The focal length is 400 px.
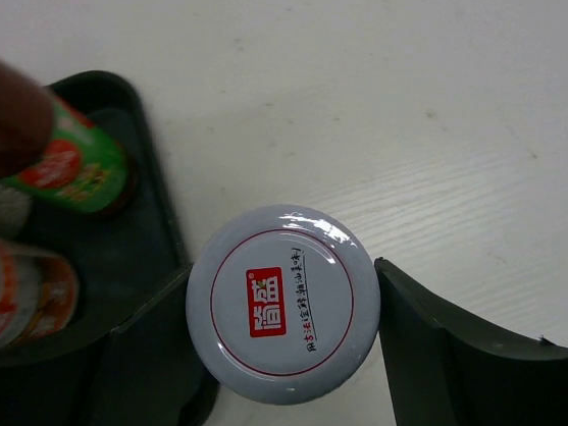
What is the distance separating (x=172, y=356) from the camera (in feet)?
0.375

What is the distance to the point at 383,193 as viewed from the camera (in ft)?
0.814

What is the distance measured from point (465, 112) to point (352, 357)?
20.4 centimetres

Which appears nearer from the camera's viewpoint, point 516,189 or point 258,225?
point 258,225

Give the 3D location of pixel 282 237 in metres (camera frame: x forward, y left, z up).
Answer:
(0.119, 0.000, -0.007)

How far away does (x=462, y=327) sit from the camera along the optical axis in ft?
0.267

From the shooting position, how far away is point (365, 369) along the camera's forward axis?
224mm

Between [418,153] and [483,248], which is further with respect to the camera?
[418,153]

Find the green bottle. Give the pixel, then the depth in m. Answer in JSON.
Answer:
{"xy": [68, 170], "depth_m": 0.210}

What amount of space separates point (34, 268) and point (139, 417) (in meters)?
0.166

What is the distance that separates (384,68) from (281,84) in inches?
2.79

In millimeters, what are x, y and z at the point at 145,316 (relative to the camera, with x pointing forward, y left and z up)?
(96, 33, -25)

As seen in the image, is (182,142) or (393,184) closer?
(393,184)

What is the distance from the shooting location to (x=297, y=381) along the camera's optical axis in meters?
0.107

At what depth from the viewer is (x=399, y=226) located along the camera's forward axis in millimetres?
241

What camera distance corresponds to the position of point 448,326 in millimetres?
82

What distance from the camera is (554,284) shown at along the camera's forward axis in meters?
0.219
